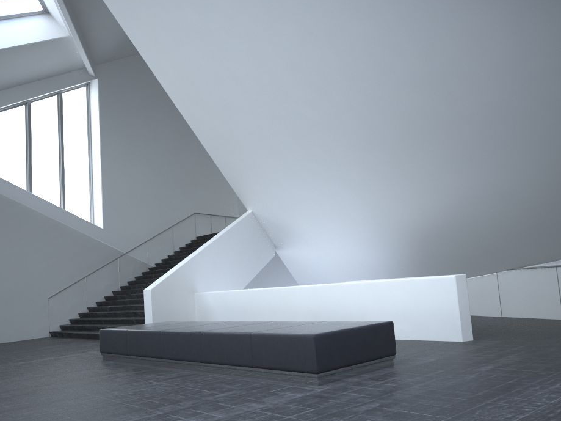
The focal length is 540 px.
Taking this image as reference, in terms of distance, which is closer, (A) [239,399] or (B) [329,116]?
(A) [239,399]

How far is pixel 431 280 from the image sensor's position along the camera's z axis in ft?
30.3

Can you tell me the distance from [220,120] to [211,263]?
4.15m

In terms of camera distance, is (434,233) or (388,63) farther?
(434,233)

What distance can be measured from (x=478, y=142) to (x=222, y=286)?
913 cm

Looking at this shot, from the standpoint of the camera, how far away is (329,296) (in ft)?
36.1

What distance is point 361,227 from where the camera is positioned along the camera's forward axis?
49.0 feet

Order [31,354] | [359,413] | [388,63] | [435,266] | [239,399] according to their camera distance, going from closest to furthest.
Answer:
[359,413] → [239,399] → [388,63] → [31,354] → [435,266]

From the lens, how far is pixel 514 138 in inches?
359

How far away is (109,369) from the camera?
879 centimetres

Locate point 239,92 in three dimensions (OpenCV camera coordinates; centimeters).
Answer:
(-97, -281, 1299)

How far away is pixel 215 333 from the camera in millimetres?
7487

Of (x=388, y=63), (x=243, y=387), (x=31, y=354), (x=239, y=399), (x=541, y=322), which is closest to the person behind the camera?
(x=239, y=399)

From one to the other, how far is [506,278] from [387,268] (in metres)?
4.17

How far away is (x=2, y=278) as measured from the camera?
17.0 meters

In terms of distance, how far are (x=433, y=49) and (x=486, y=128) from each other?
175cm

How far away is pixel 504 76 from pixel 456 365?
175 inches

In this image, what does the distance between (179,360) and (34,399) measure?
2152 mm

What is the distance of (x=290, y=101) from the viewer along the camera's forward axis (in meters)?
12.1

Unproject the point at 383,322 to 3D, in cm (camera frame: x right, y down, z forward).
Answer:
(133, 145, 696)

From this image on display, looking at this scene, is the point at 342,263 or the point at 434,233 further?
the point at 342,263

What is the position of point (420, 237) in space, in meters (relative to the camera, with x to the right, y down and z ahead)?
(3.51, 0.68, 13.52)

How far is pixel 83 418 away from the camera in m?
5.35
